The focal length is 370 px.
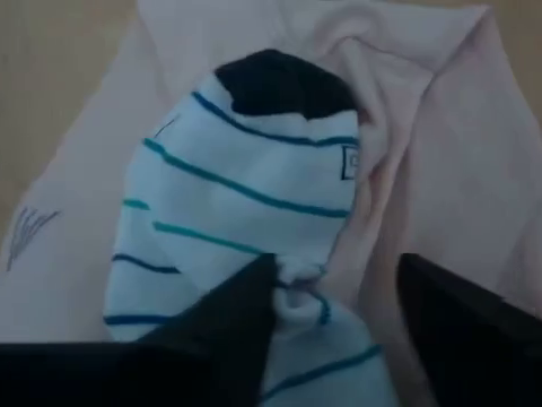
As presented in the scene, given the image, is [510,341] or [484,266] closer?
[510,341]

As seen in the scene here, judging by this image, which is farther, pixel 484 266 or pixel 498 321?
pixel 484 266

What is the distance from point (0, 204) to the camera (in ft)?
0.488

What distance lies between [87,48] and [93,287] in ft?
0.334

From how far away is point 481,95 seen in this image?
0.115m

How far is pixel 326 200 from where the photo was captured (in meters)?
0.101

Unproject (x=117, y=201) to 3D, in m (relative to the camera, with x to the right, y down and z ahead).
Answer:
(-0.051, -0.001, 0.128)

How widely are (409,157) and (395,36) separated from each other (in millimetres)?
46

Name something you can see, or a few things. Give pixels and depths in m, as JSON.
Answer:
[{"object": "white teal-striped sock", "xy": [245, 215], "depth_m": 0.102}]

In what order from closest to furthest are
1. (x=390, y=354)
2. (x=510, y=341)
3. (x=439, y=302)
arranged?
1. (x=510, y=341)
2. (x=439, y=302)
3. (x=390, y=354)

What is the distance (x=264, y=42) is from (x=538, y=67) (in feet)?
0.305

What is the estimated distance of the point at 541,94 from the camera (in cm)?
11.2

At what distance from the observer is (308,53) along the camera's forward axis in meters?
0.126

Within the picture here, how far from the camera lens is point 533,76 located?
0.373 feet

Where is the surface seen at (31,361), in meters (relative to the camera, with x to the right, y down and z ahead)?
(-0.023, 0.015, 0.038)

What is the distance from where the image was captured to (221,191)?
0.103 m

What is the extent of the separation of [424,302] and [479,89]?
0.250 ft

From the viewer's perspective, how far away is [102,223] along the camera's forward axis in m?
0.125
